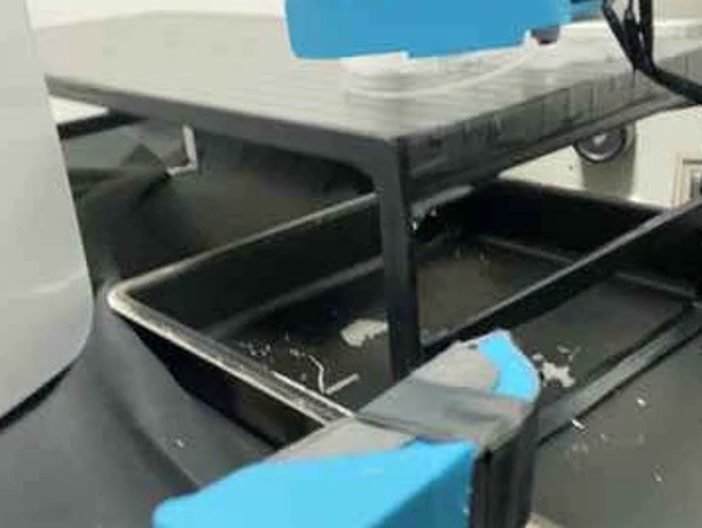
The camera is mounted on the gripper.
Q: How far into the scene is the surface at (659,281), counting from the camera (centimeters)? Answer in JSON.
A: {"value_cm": 49.5}
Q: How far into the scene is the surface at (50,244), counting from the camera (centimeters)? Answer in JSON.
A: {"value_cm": 43.3}
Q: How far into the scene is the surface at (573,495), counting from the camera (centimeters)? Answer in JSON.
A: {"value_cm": 33.8}
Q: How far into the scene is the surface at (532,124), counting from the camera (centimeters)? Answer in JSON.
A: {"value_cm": 31.9}
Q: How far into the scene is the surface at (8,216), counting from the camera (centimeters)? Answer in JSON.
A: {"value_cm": 40.8}
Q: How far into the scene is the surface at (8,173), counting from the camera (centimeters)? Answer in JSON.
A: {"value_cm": 40.5}
